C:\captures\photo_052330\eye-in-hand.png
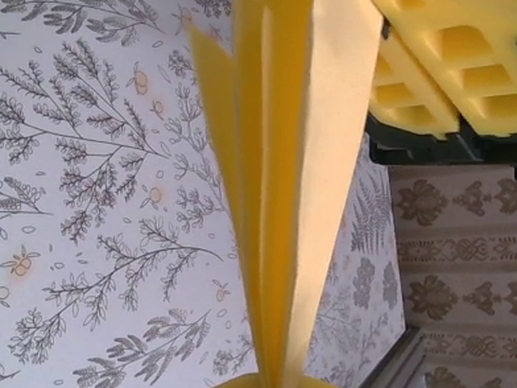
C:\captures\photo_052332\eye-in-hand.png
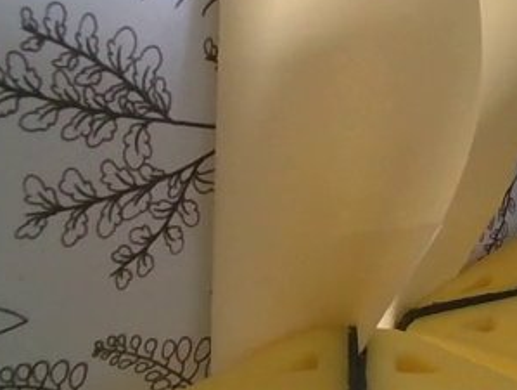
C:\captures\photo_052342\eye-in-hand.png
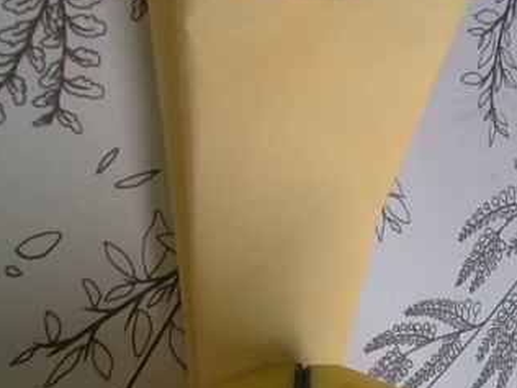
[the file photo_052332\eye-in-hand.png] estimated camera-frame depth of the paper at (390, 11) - 0.089 m
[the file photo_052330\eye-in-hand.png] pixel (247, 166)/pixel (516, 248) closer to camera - pixel (247, 166)
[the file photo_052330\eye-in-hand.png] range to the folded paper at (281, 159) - 0.075 m
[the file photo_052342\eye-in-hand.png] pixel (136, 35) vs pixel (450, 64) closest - pixel (136, 35)
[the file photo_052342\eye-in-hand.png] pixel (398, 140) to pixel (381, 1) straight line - 0.022 m
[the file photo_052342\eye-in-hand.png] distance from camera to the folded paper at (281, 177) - 0.091 m
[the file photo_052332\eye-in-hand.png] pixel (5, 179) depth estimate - 0.076 m
